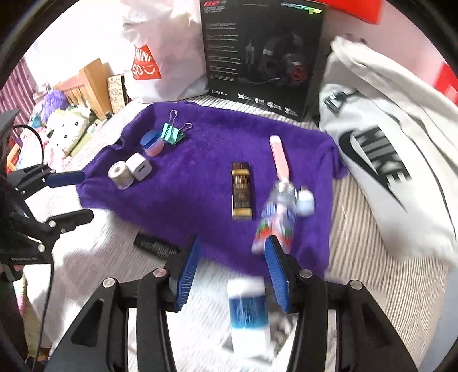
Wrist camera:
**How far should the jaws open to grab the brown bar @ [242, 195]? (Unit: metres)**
~0.024 metres

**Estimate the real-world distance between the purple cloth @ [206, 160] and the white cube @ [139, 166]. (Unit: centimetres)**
~9.9 centimetres

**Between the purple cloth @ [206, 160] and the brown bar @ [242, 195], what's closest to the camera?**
the brown bar

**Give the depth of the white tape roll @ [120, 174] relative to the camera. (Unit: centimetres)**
~21.0 centimetres

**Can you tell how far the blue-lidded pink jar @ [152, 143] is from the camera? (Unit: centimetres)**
~23.7 centimetres

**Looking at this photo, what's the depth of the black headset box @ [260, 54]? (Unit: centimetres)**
~22.3 centimetres

